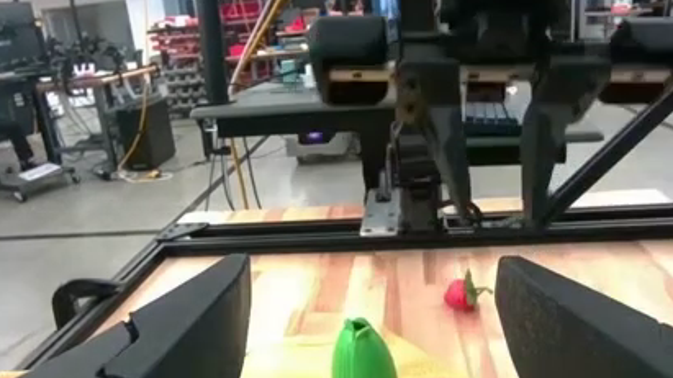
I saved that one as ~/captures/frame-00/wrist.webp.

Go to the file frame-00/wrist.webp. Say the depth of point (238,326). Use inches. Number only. 3.7
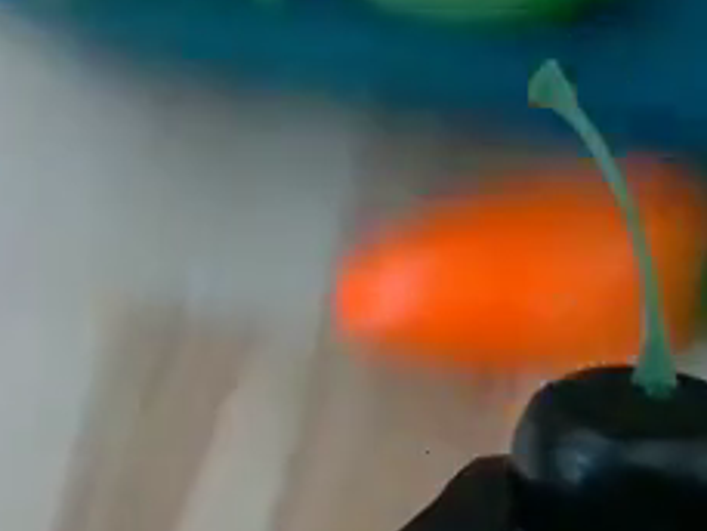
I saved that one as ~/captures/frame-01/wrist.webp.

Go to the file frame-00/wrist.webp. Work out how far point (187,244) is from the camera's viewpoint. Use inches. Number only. 30.3
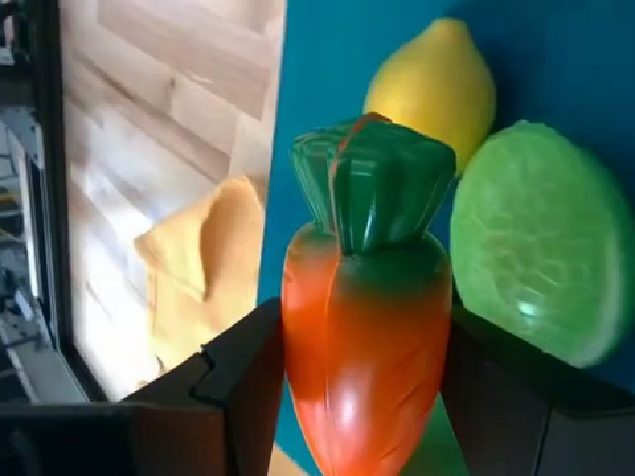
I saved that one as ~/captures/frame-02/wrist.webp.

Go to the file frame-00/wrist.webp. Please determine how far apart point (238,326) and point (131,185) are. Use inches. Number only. 184.8
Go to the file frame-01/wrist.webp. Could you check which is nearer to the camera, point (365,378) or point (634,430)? point (634,430)
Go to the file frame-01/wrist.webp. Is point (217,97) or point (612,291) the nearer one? point (612,291)
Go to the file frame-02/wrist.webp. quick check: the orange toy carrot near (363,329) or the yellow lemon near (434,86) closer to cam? orange toy carrot
